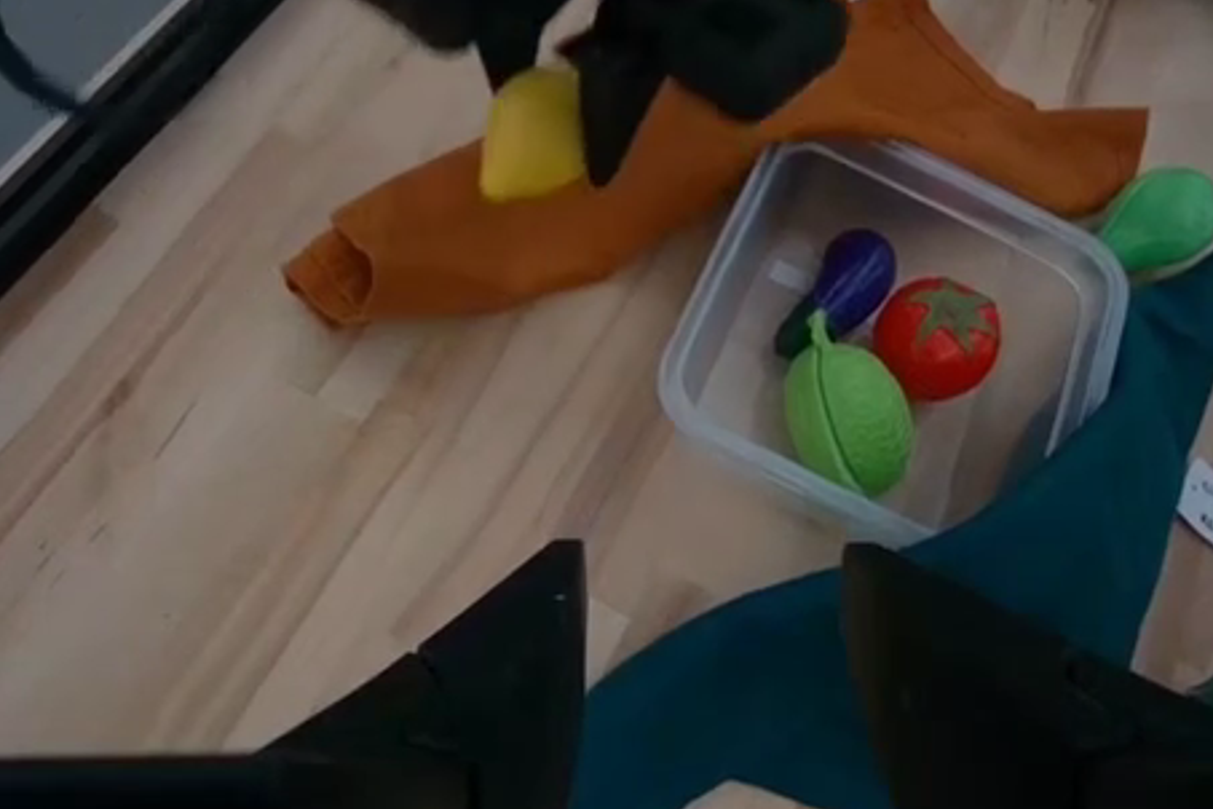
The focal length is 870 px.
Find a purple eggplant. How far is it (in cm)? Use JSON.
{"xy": [850, 277], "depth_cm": 39.6}
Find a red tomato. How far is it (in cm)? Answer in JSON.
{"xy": [938, 333], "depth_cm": 37.6}
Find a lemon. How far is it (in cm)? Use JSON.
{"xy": [534, 132], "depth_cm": 31.7}
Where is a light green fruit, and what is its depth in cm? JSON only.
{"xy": [850, 411], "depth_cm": 35.9}
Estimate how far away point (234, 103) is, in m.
0.410
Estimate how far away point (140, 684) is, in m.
0.322
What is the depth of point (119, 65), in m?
0.387
